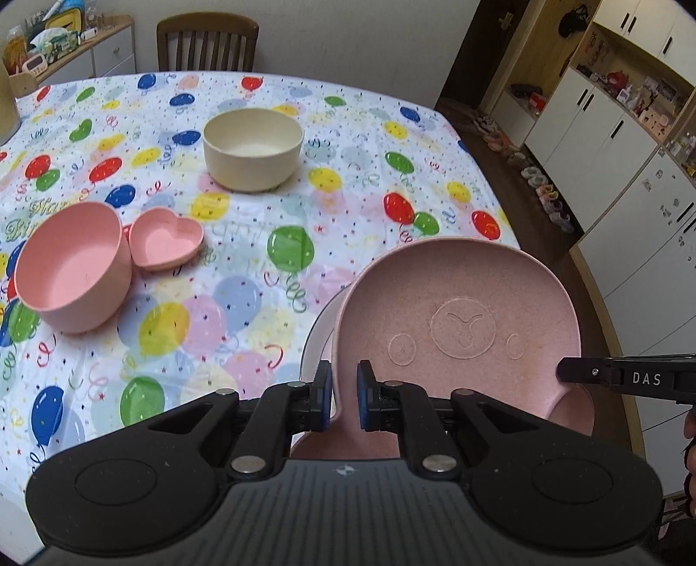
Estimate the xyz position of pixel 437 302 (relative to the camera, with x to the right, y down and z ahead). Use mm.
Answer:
(58, 8, 195)

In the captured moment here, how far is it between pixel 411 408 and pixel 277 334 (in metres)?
0.18

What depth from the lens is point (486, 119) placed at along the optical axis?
2.37 m

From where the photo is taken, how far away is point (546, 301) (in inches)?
7.84

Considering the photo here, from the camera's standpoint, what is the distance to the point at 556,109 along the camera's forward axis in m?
1.68

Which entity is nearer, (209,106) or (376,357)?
(376,357)

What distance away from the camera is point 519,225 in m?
1.70

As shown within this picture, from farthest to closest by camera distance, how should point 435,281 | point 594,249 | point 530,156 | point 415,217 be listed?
point 530,156
point 594,249
point 415,217
point 435,281

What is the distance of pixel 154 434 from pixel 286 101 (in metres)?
0.53

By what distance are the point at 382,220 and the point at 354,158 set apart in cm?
11.5

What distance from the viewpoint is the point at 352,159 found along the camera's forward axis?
1.310 feet

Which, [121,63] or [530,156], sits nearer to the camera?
[121,63]

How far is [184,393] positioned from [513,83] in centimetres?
319.0

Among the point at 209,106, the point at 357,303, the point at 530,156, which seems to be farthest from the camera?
the point at 530,156

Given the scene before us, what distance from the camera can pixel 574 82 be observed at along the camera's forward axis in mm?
1450

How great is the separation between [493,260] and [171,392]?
0.793ft

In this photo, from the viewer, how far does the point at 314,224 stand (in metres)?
0.32

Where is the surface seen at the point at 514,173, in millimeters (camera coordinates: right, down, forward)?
(1274, -872, 2077)

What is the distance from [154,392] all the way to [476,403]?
0.706 ft

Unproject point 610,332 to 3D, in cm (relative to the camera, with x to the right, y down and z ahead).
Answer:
(148.9, 23.8, 135.9)

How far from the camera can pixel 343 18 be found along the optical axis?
0.86 m

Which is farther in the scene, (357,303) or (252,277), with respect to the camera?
(252,277)

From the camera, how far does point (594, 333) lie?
1.38m
